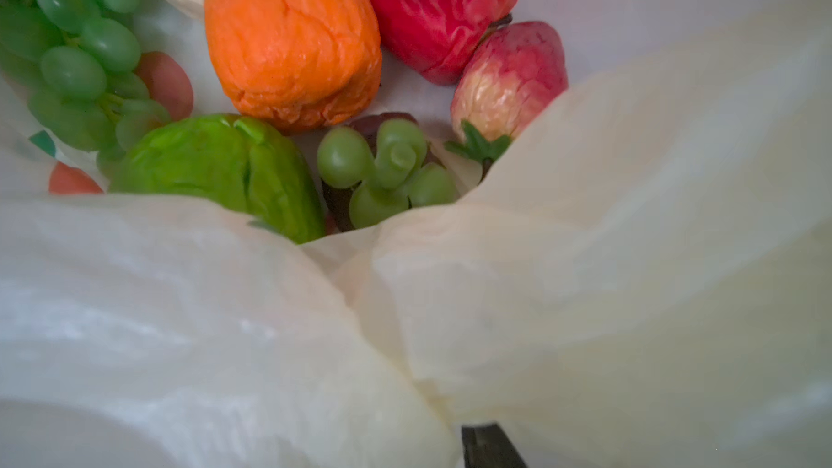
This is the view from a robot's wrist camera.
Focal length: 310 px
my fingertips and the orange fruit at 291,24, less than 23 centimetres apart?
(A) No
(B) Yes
B

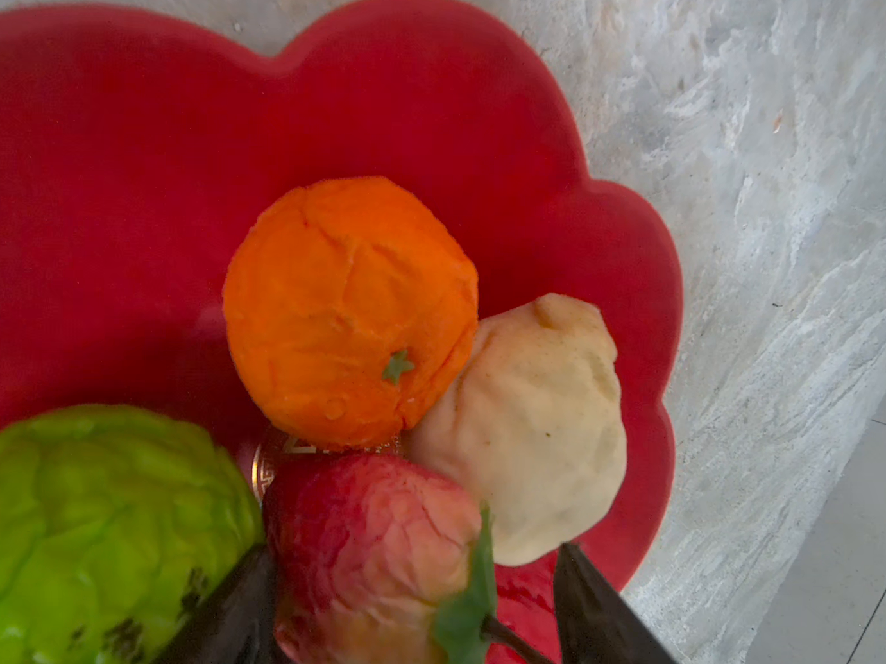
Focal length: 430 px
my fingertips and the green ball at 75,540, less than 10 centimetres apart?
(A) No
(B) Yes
B

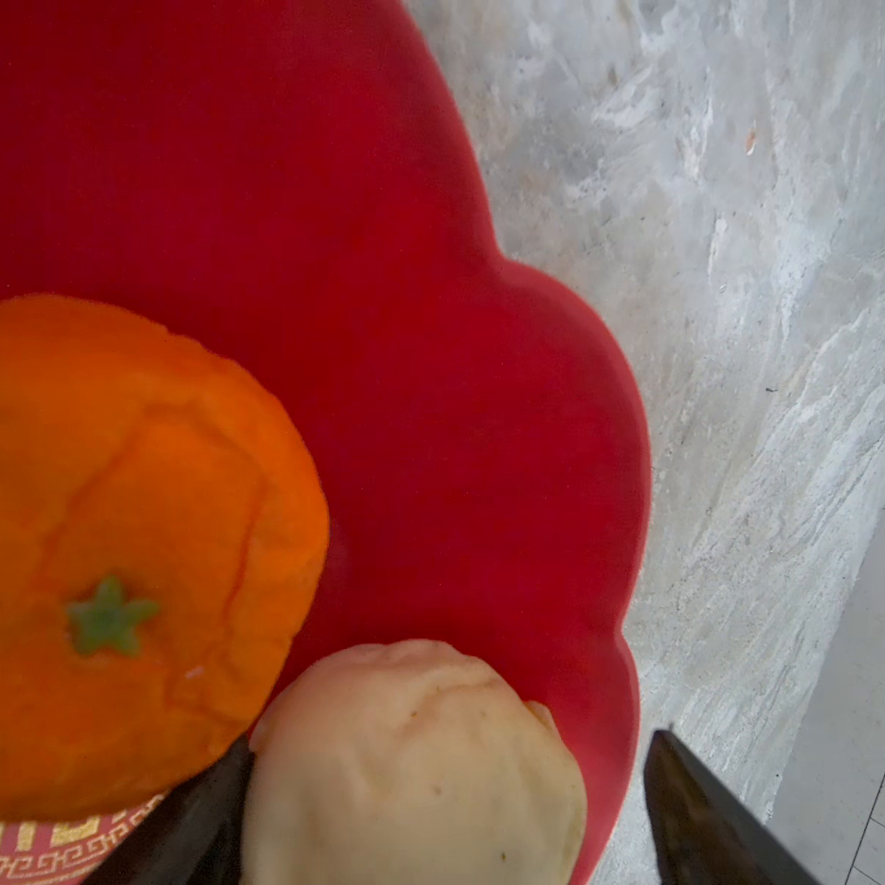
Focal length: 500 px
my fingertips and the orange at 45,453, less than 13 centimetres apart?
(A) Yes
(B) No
A

